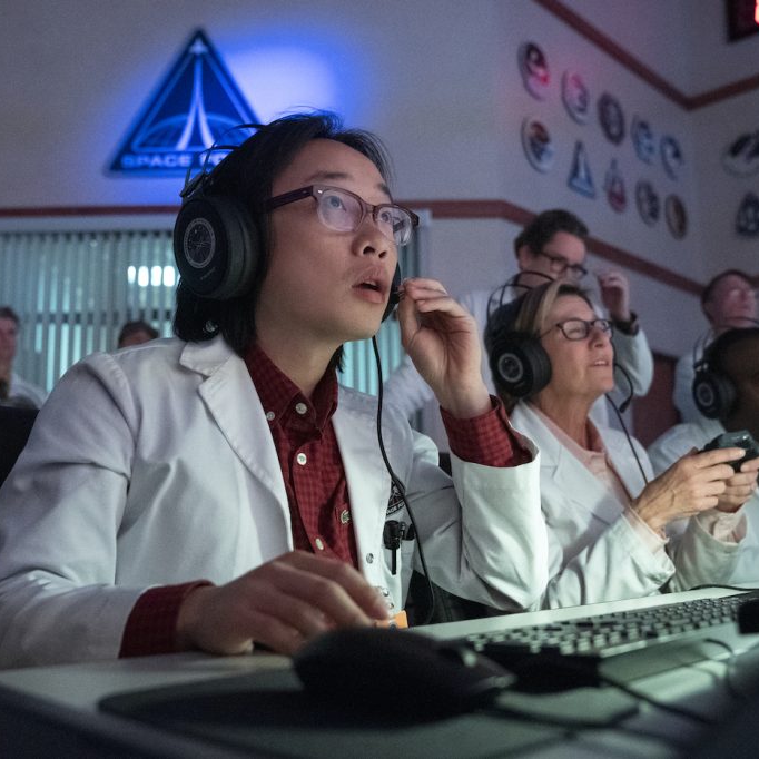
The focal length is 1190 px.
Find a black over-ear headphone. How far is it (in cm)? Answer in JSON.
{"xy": [225, 245], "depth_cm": 134.5}
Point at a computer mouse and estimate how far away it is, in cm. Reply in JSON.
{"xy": [398, 671], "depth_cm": 70.9}
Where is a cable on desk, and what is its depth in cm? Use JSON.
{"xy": [584, 723], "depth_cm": 68.6}
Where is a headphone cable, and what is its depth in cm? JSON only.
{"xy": [400, 485], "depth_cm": 138.0}
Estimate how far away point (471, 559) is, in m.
1.440
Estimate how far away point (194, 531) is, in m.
1.216
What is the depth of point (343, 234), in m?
1.397
